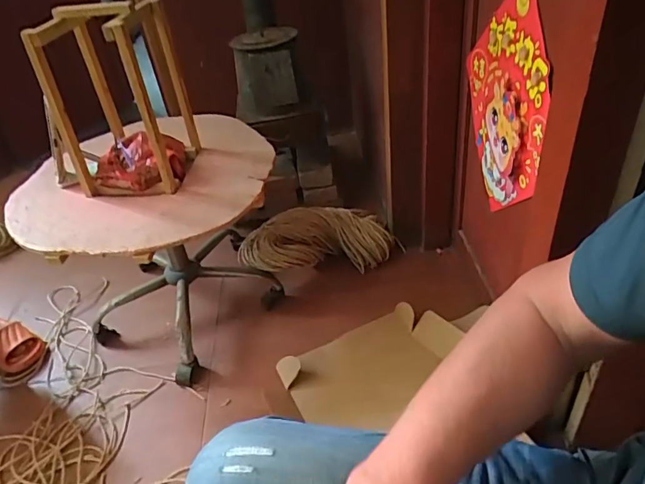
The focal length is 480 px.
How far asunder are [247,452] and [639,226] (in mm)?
350

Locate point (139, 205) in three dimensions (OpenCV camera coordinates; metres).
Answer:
(-0.349, -0.070, 0.917)

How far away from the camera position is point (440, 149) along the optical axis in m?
1.122

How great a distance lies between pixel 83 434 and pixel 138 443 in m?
0.123

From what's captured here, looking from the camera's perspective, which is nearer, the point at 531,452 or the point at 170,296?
the point at 531,452

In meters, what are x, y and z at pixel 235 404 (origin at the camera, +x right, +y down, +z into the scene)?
(-0.184, 0.345, 1.021)

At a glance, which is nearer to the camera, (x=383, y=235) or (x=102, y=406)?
(x=102, y=406)

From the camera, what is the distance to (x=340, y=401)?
3.371 feet

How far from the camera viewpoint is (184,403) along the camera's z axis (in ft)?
3.353

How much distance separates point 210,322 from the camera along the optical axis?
3.988 ft

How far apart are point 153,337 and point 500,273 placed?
830mm

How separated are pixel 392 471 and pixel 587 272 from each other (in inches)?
8.02

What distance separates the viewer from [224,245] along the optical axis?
1357 millimetres

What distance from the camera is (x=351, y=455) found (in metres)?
0.412

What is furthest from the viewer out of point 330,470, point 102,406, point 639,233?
point 102,406

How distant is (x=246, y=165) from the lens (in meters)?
0.994

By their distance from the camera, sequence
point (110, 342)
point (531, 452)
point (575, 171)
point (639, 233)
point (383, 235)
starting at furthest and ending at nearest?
point (383, 235), point (110, 342), point (575, 171), point (531, 452), point (639, 233)

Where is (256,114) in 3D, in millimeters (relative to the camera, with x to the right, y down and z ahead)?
(-165, -318, 1201)

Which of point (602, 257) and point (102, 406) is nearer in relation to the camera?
point (602, 257)

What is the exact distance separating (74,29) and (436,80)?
0.661 metres

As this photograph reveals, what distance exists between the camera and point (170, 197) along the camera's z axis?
0.924 meters

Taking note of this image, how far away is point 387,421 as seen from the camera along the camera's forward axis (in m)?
1.021

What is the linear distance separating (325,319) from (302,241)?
8.03 inches
